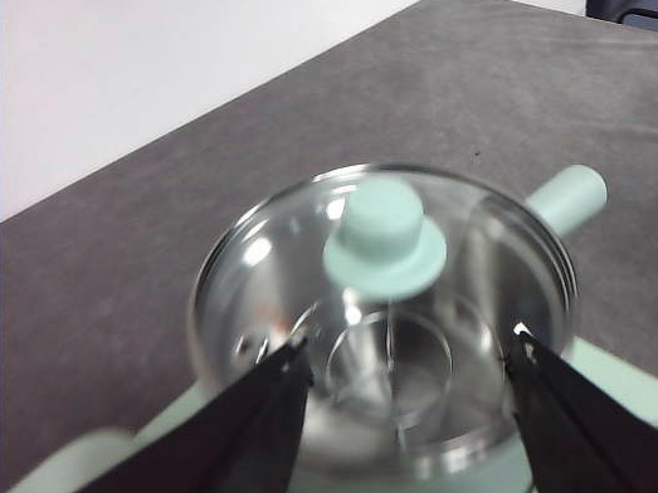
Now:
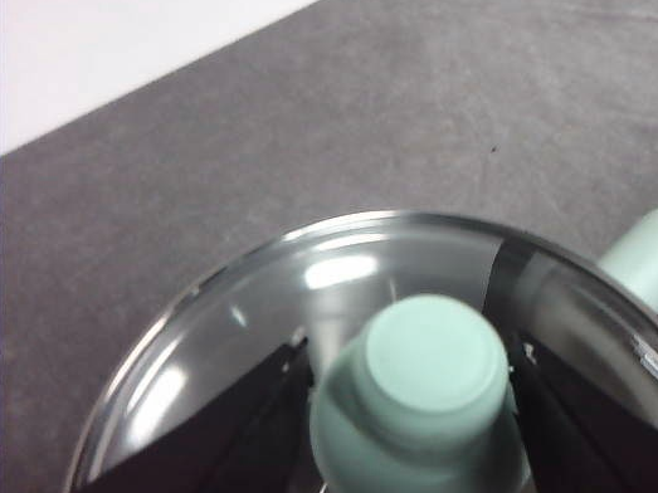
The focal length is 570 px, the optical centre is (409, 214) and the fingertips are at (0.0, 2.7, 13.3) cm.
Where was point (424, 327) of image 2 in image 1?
[384, 199]
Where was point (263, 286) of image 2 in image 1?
[306, 210]
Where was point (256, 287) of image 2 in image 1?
[302, 210]
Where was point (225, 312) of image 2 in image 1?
[286, 221]
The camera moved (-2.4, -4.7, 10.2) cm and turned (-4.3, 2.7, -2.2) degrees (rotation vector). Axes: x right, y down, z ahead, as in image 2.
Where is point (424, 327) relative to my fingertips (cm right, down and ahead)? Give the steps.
Same point in image 1: (384, 199)
Lens distortion: small
Corrected for the turn = (384, 199) rotated by (4.3, -2.7, 2.2) degrees = (358, 154)
Disparity in y = 154 - 327 = -173 px
Pixels from centre = 154 - 214 = -60 px
Depth = (focal length * move down - pixels from centre * move ahead) / disparity = (570 * (-4.7) - (-60) * 10.2) / (-173) = (-2679 - (-612)) / (-173) = -2067 / (-173) = 11.9 cm
Right of the camera = (x - centre x) * depth / focal length = (424 - 409) * 11.9 / 570 = 0.3 cm
Down from the camera = (y - centre y) * depth / focal length = (327 - 214) * 11.9 / 570 = 2.4 cm
From the fingertips = (right, down, depth) - fingertips = (0.3, 2.4, 11.9) - (0.0, 2.7, 13.3) = (0.3, -0.3, -1.4) cm
Between the fingers? yes
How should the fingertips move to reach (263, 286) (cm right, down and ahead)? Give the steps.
Same point in image 1: (306, 210)
Lens distortion: small
Corrected for the turn = (306, 210) rotated by (4.3, -2.7, 2.2) degrees = (279, 162)
Disparity in y = 162 - 286 = -124 px
Pixels from centre = 162 - 214 = -52 px
Depth = (focal length * move down - pixels from centre * move ahead) / disparity = (570 * (-4.7) - (-52) * 10.2) / (-124) = (-2679 - (-530.4)) / (-124) = -2148.6 / (-124) = 17.3 cm
Right of the camera = (x - centre x) * depth / focal length = (263 - 409) * 17.3 / 570 = -4.4 cm
Down from the camera = (y - centre y) * depth / focal length = (286 - 214) * 17.3 / 570 = 2.2 cm
From the fingertips = (right, down, depth) - fingertips = (-4.4, 2.2, 17.3) - (0.0, 2.7, 13.3) = (-4.4, -0.5, 4.0) cm
Between the fingers? no
